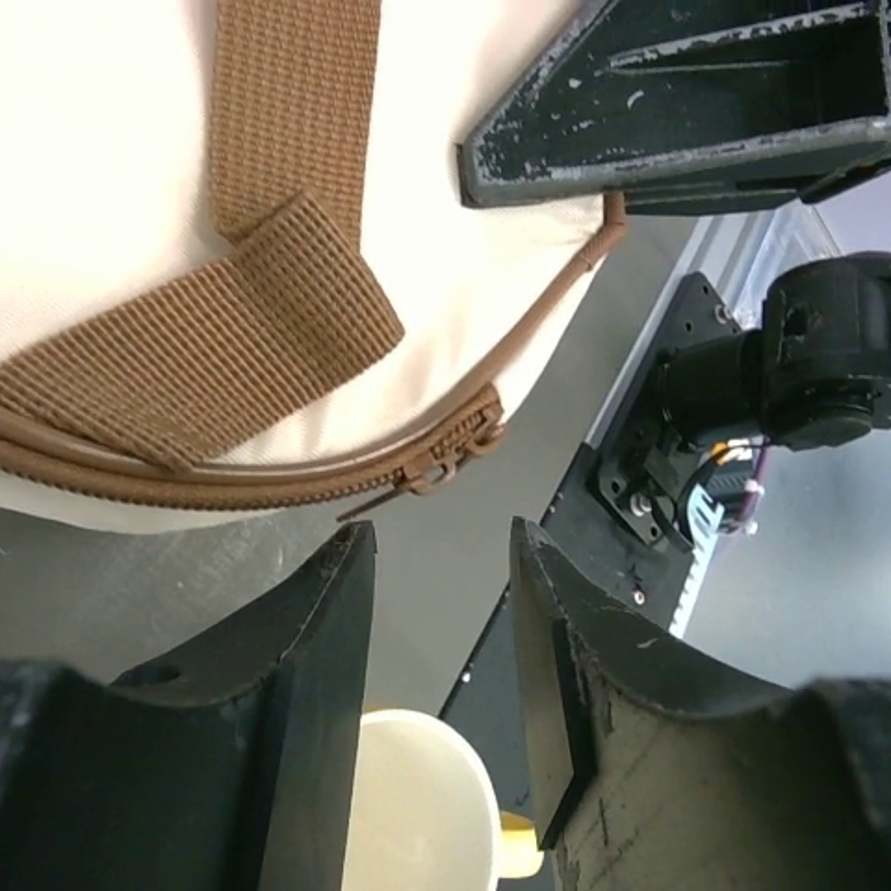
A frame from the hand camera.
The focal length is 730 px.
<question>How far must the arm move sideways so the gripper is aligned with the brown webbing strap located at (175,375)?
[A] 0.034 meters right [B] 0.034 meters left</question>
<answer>[B] 0.034 meters left</answer>
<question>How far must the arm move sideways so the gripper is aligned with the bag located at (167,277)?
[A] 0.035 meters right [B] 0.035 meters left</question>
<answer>[B] 0.035 meters left</answer>
